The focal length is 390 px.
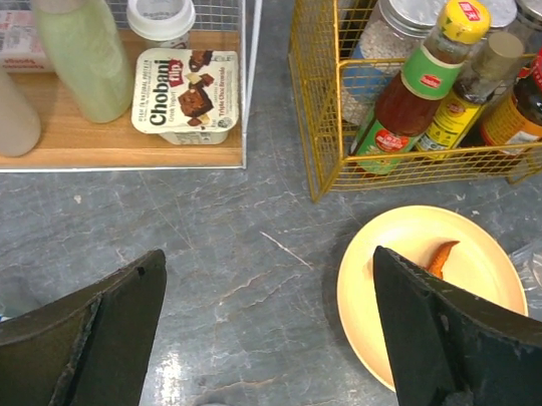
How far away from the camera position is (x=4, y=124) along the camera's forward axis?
381 millimetres

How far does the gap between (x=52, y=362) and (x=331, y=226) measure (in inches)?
15.02

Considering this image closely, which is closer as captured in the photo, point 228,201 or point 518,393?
point 518,393

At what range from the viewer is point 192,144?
0.444 metres

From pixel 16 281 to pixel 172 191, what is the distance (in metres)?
0.176

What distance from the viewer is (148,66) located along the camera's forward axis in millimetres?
427

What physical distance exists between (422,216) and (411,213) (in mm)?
14

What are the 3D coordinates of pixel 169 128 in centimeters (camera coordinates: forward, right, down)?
(39.9, -10.3, -7.5)

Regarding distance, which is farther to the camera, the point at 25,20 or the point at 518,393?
the point at 25,20

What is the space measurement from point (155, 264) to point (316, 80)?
323 millimetres

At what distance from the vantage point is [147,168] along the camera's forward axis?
0.443m

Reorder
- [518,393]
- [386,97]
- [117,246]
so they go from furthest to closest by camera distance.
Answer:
[117,246], [386,97], [518,393]

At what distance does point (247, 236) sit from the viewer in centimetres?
42.6

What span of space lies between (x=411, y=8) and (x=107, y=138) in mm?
331

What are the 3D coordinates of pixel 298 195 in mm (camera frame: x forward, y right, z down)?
(449, 31, -8)

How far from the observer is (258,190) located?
1.465 ft

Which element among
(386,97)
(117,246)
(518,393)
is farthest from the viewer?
(117,246)

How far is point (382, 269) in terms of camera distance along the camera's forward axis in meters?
0.136

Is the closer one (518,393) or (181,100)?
(518,393)

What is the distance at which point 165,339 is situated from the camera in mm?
381

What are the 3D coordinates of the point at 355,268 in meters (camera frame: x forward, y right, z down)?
(0.409, 0.089, 0.068)

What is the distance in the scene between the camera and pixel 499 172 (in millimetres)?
421

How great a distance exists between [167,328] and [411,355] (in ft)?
1.051
